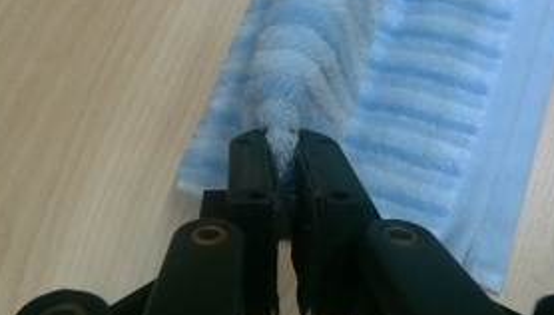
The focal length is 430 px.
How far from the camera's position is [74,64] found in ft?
0.752

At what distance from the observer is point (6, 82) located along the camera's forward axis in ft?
0.762

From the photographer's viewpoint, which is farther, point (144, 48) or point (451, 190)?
point (144, 48)

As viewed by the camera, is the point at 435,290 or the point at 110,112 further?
the point at 110,112

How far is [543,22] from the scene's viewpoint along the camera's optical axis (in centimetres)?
19.6

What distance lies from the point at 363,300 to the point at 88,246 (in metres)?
0.169

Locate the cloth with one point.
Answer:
(335,24)

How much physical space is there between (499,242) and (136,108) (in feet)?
0.580

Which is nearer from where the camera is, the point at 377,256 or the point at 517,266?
the point at 377,256

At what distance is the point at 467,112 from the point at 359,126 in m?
0.044

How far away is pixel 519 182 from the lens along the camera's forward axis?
0.186m

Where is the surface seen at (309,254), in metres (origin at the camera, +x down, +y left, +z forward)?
(0.019, -0.006, 0.085)

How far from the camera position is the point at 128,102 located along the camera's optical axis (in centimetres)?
22.1

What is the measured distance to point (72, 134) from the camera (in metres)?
0.221

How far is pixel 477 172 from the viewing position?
0.184 metres

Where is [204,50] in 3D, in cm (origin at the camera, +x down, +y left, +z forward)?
(-5.5, 3.8, 22.2)

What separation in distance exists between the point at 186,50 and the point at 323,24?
0.092 metres

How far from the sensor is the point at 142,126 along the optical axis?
21.7cm
